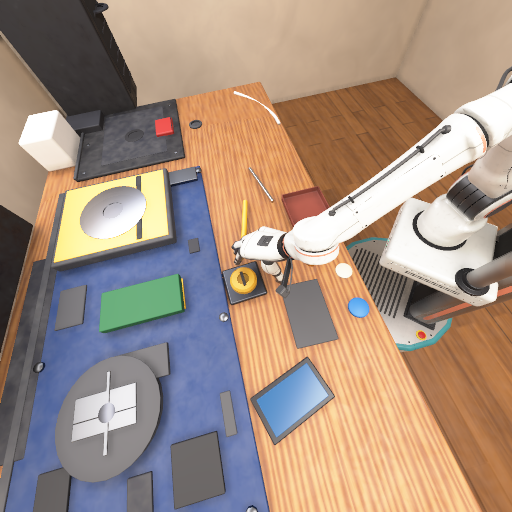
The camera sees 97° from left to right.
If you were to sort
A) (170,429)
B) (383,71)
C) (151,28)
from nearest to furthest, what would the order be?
(170,429), (151,28), (383,71)

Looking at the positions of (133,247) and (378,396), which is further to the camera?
(133,247)

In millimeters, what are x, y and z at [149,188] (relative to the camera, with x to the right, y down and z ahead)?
(-440, -279, 935)

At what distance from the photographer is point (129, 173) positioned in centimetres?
107.3

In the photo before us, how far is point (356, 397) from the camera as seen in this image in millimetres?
611

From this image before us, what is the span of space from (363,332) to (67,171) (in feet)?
4.815

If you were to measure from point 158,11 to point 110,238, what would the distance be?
1994 mm

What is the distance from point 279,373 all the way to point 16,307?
93.2 cm

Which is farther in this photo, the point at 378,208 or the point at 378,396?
the point at 378,396

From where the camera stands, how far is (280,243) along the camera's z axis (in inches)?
20.05

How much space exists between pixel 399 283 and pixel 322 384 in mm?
859

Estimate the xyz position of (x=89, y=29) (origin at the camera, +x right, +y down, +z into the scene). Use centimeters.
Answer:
(-72.8, -99.0, 98.8)

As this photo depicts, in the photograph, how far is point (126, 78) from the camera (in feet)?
4.053

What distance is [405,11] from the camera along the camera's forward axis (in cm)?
208.6

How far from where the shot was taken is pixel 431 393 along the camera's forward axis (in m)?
1.198

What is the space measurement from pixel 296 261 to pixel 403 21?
2.905 meters

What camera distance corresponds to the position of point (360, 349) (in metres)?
0.664

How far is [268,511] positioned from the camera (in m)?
0.513

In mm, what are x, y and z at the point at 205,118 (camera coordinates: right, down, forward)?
(-276, -753, 1237)

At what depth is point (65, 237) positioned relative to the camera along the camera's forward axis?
845 millimetres

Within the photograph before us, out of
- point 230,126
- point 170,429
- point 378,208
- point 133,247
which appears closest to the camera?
point 378,208

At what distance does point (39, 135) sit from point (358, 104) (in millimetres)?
2699

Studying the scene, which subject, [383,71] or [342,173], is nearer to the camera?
[342,173]
